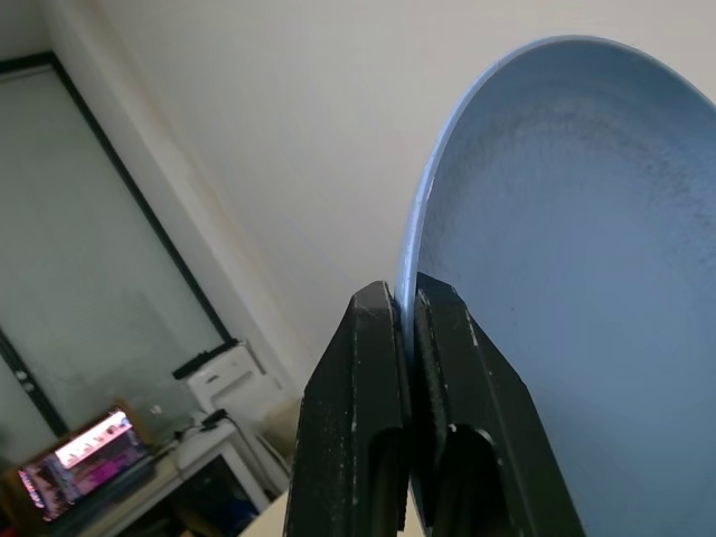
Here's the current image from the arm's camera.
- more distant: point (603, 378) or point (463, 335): point (603, 378)
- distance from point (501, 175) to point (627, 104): 6.4cm
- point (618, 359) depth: 13.9cm
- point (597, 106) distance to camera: 14.7cm
